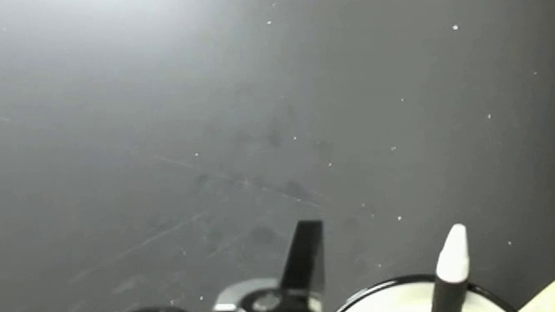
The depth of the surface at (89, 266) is 39.2 centimeters.
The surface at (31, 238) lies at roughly 41.9 centimeters from the camera.
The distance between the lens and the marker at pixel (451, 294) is 19.6 centimeters.
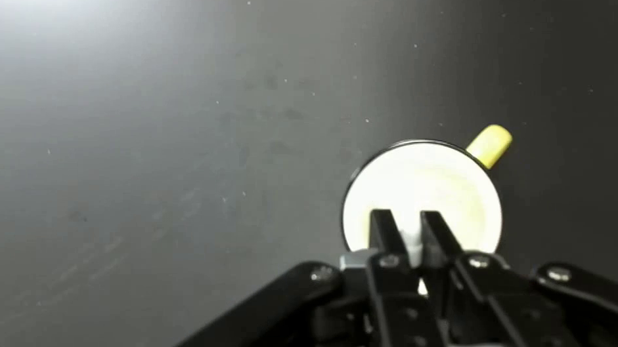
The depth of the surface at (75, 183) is 46.1 centimeters.
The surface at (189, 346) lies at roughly 9.5 centimeters from the camera.
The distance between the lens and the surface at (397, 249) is 13.7 centimeters.
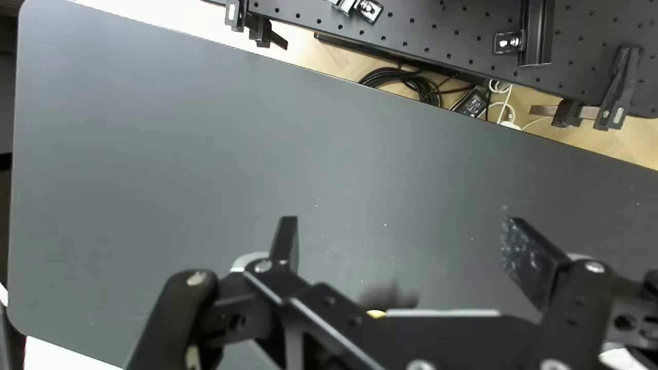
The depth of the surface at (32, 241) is 74.8 centimeters.
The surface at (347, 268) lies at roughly 67.1 centimeters from the camera.
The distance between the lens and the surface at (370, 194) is 63.2 centimeters.
